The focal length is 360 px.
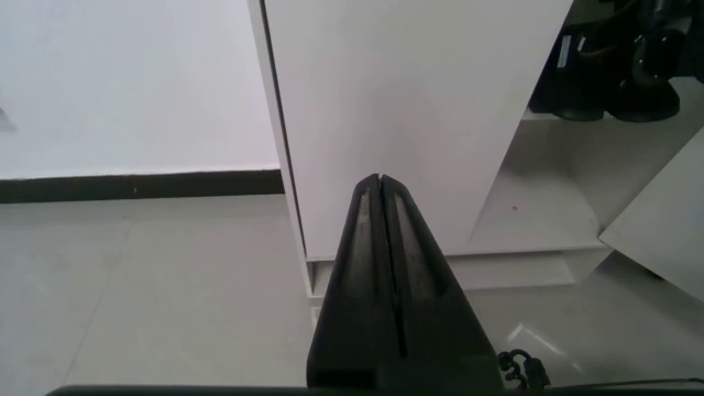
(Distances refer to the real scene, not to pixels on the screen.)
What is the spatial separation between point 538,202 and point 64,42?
618 millimetres

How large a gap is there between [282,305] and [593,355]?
0.418 m

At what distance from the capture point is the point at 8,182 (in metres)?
0.560

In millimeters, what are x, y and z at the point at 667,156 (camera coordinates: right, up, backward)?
(314, 46, -349)

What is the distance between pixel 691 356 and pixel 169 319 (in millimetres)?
692

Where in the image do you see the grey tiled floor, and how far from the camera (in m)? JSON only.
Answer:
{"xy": [132, 286], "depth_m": 0.509}

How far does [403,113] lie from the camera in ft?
0.893

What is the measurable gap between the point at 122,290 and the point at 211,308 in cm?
13.5

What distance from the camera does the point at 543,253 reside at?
537 mm

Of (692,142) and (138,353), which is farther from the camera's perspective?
(138,353)

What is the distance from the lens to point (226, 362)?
0.449m

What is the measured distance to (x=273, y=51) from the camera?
9.03 inches

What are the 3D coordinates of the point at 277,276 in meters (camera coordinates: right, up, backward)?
(-0.107, -0.108, -0.522)

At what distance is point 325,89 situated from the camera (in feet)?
0.829

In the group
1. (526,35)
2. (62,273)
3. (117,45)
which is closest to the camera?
(526,35)

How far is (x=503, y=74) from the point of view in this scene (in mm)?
252

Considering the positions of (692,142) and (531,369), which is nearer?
(692,142)

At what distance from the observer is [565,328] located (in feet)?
1.587
